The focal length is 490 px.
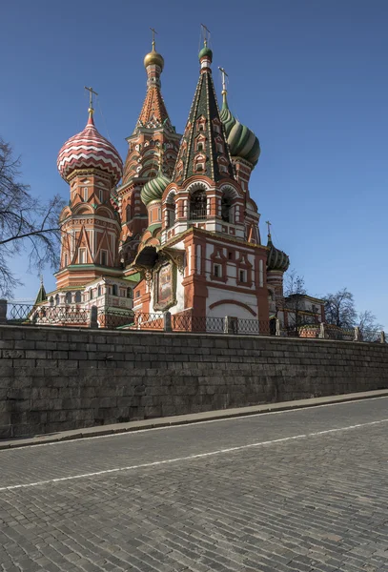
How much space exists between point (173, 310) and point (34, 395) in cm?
1544

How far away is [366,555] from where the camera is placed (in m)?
3.77

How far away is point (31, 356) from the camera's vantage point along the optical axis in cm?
1270

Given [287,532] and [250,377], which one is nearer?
[287,532]

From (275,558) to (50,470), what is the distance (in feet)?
15.5

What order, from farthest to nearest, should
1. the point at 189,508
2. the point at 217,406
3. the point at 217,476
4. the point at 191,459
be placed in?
the point at 217,406 → the point at 191,459 → the point at 217,476 → the point at 189,508

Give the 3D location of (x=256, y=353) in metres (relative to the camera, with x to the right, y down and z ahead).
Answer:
(2.16, 2.31, 16.95)

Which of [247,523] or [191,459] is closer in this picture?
[247,523]

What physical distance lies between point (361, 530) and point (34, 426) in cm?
988

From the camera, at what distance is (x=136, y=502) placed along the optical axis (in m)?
5.32

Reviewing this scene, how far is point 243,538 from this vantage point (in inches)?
165

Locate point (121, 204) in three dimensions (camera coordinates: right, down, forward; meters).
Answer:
(-7.51, -8.45, 51.09)

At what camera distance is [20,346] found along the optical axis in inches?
496

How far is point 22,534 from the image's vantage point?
460 centimetres

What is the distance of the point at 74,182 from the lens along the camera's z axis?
4544cm

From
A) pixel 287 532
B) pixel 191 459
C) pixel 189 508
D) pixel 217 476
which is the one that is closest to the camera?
pixel 287 532

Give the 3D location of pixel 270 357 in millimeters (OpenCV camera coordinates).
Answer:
(2666, 2516, 17234)

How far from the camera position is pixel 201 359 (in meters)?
15.7

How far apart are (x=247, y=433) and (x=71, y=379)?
207 inches

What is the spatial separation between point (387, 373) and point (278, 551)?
1903cm

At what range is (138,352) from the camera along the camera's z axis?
14.6 m

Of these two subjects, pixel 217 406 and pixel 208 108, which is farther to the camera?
pixel 208 108

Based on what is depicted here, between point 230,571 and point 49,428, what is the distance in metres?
9.93
